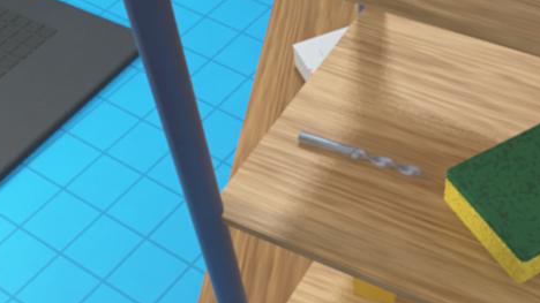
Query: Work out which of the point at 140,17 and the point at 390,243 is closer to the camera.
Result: point at 140,17
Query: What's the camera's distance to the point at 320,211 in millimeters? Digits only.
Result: 470
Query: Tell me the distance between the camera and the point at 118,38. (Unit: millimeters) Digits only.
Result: 899
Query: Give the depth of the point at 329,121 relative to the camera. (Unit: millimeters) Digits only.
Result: 518
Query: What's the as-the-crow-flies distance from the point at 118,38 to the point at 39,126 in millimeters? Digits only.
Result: 141
